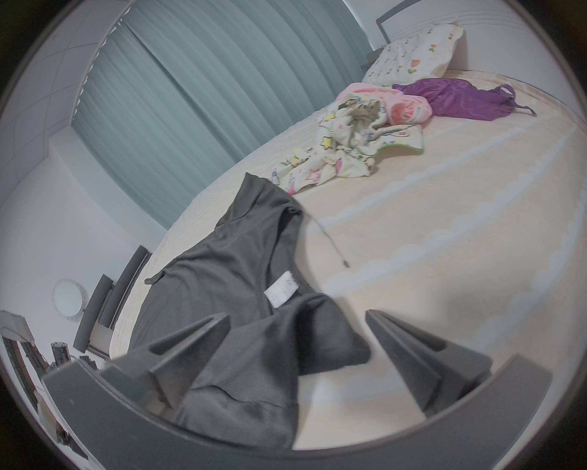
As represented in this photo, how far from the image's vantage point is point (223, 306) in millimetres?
171

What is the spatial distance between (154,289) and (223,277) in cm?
38.8

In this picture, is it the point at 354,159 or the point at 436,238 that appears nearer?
the point at 436,238

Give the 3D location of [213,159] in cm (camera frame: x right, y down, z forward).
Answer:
(-84.3, -80.0, 147.2)

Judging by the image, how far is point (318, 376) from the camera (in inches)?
3.32

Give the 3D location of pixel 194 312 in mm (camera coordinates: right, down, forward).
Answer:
(-146, 114, 198)

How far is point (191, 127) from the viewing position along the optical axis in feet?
3.972

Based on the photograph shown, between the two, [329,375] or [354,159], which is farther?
[354,159]

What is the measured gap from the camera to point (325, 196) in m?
0.210

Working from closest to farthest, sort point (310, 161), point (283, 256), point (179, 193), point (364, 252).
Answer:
point (364, 252) → point (283, 256) → point (310, 161) → point (179, 193)

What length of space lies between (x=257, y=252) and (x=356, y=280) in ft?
0.407

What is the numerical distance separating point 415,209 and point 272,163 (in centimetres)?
44.9

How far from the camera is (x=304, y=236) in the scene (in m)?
0.180

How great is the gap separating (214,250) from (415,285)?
0.286 metres

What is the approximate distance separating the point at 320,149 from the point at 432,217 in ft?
0.579

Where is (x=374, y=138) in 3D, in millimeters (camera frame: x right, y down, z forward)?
(123, -146, 200)

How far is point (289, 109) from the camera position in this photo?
116.4cm

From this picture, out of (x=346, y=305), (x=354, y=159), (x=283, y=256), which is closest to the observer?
(x=346, y=305)

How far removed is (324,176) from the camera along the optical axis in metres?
0.227

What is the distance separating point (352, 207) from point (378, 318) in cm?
12.1

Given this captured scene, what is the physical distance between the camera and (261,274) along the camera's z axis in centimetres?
16.6

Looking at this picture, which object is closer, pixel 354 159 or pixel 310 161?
pixel 354 159

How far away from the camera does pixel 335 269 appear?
13.3cm
